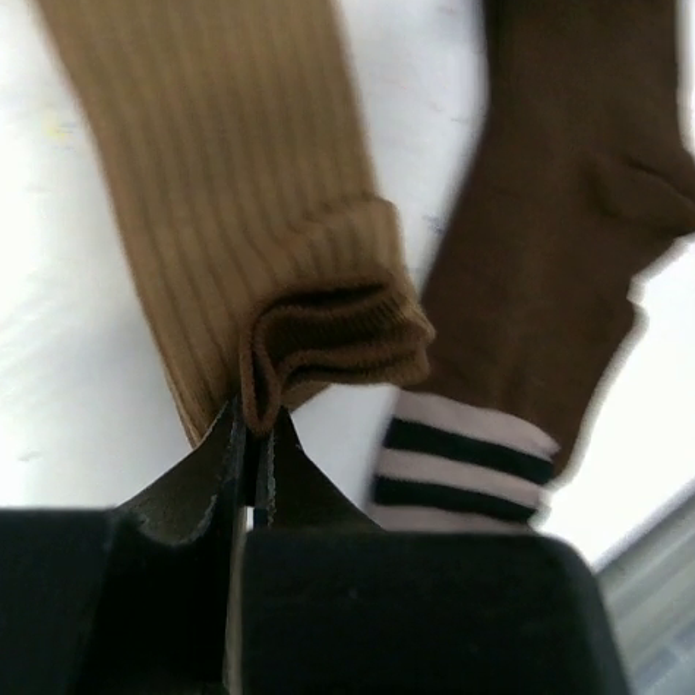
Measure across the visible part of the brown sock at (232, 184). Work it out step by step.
Physical size: about 7.4 cm
Opposite edges: (118, 223), (362, 141)
Size in pixels = sqrt((362 - 118)^2 + (223 - 141)^2) = 257 px
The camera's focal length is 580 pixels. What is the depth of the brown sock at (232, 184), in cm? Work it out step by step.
Distance = focal length * physical size / size in pixels = 580 * 7.4 / 257 = 16.7 cm
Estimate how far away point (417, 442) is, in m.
0.198
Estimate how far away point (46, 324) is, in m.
0.155
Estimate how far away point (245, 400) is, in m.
0.134
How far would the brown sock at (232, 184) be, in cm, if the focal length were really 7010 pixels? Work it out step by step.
Distance = focal length * physical size / size in pixels = 7010 * 7.4 / 257 = 201.8 cm
